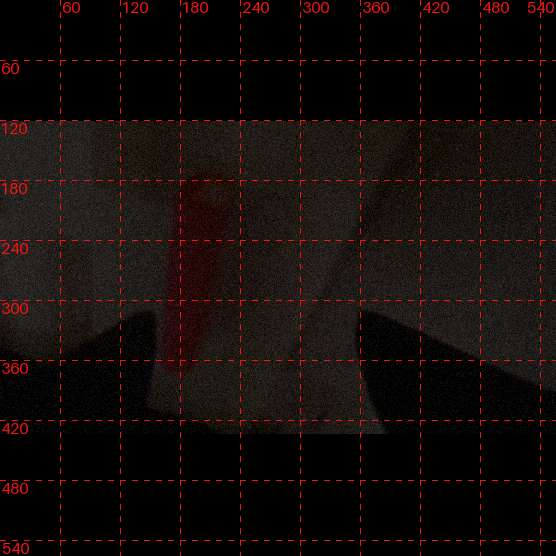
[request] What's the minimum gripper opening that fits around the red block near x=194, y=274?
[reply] Roughly 17 mm.
